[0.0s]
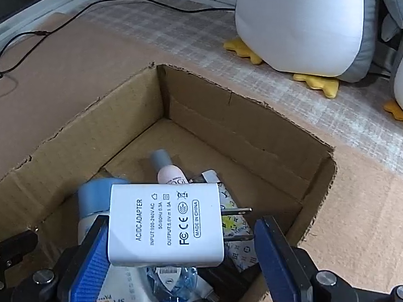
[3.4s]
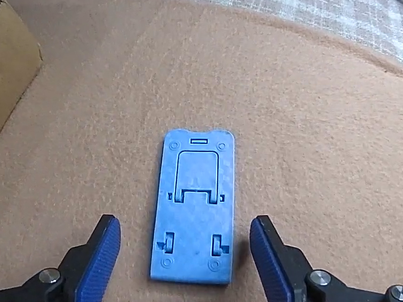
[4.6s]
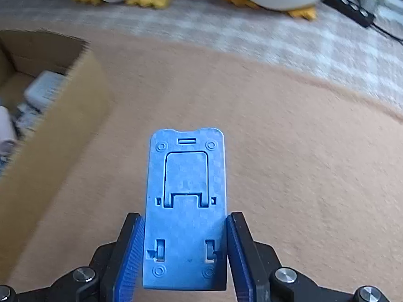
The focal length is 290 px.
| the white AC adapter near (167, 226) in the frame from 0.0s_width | 2 inches. |
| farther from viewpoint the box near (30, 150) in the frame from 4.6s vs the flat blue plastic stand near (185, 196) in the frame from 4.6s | The box. |
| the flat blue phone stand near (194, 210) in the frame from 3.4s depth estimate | 5 inches. |
